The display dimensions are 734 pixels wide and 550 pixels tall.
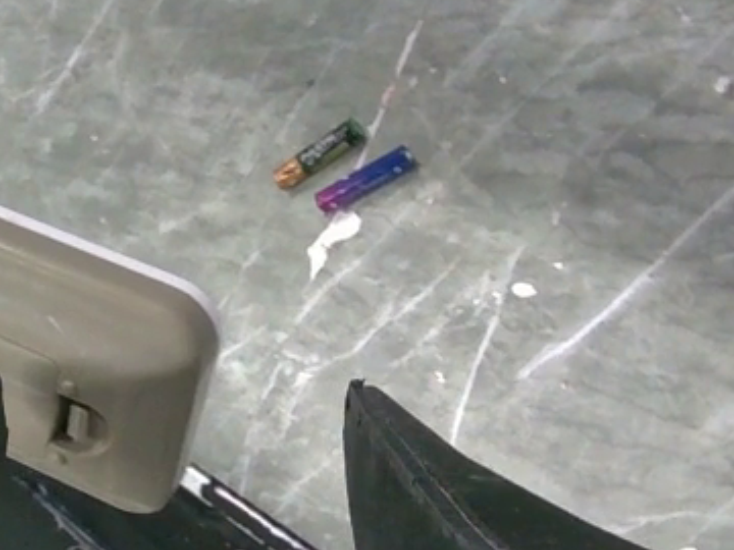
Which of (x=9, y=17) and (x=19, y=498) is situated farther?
(x=9, y=17)

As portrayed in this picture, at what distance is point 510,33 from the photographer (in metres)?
0.36

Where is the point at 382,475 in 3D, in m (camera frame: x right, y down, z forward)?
(0.002, 0.026, 0.115)

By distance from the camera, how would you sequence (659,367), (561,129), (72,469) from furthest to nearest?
1. (561,129)
2. (659,367)
3. (72,469)

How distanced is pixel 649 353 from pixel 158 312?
0.741 feet

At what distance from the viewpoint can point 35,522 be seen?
0.43m

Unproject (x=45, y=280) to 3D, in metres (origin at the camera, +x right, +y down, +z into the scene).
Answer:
(-0.053, 0.001, 0.141)

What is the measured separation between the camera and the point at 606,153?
0.34 meters

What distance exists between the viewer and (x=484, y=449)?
0.35 metres

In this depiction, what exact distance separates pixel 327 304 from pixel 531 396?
0.301 ft

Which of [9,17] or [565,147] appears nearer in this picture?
[565,147]

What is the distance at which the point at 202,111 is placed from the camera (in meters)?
0.42

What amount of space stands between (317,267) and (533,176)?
96 millimetres

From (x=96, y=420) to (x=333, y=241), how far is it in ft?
0.78

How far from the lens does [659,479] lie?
1.055 feet

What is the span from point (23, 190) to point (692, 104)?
1.074ft

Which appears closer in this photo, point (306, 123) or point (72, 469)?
point (72, 469)

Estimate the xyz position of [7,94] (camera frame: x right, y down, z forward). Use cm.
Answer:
(-20.3, -10.3, 47.6)

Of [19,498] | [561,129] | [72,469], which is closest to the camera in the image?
[72,469]

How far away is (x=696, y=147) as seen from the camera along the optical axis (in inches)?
12.86

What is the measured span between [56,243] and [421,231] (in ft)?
0.77

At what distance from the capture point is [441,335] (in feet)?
1.18

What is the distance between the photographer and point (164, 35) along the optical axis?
0.43m
